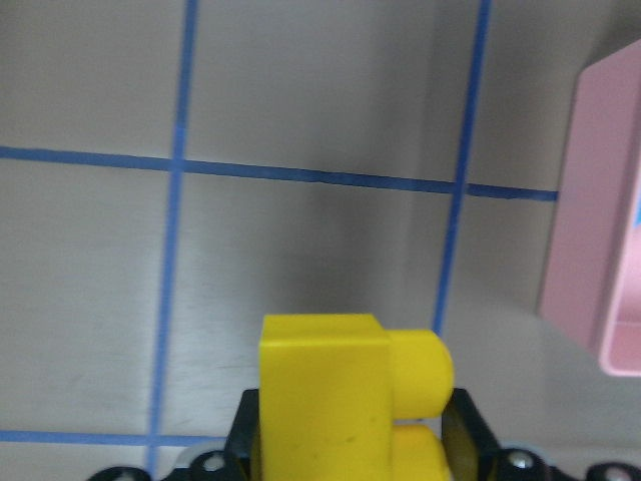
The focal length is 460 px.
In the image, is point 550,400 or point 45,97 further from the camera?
point 550,400

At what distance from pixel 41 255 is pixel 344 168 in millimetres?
265

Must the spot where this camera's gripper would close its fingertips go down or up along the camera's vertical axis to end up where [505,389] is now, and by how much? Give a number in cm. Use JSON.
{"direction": "down", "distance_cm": 8.0}

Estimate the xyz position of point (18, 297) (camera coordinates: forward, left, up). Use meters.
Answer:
(0.394, 0.259, -0.046)

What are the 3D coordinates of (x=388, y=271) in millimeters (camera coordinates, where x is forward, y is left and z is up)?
(412, -58, -25)

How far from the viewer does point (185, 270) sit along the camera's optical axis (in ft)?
1.311

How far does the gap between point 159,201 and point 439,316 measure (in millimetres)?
264

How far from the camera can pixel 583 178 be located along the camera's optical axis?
373 mm

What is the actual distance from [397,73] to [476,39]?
7.3cm

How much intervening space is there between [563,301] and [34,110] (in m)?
0.459

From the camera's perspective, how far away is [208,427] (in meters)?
0.420

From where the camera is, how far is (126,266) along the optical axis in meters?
0.395

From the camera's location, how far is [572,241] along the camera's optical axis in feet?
1.247

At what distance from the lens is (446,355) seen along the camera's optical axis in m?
0.140

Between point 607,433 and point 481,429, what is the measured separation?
41.9 centimetres

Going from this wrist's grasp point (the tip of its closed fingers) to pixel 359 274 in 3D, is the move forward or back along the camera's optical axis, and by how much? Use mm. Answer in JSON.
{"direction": "forward", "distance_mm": 251}

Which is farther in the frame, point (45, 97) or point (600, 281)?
point (45, 97)

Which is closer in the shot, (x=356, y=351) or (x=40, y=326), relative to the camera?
(x=356, y=351)

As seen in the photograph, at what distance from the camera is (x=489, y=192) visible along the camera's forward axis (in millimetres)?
409

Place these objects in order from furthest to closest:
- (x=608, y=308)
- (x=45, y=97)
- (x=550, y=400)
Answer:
(x=550, y=400) > (x=45, y=97) > (x=608, y=308)

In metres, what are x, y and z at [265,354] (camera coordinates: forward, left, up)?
(0.125, 0.015, -0.030)

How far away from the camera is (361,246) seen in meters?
0.408

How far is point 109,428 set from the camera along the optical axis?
41.5 centimetres

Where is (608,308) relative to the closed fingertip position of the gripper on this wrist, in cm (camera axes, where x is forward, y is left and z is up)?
(16.1, -18.5, 1.2)

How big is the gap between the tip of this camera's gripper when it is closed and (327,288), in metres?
0.251

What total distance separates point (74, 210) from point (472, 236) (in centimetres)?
34.2

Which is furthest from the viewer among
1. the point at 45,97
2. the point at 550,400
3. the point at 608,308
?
the point at 550,400
